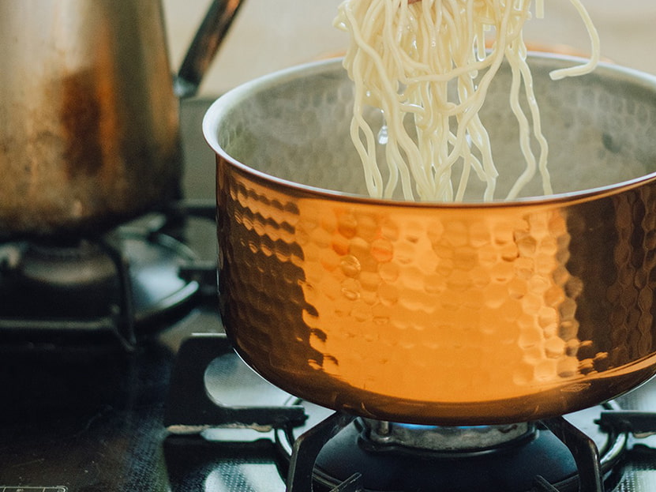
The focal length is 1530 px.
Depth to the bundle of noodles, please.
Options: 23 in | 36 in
23 in
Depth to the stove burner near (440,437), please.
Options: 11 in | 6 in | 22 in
22 in
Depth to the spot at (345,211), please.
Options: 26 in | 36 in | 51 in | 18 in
18 in
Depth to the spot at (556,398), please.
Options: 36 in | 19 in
19 in
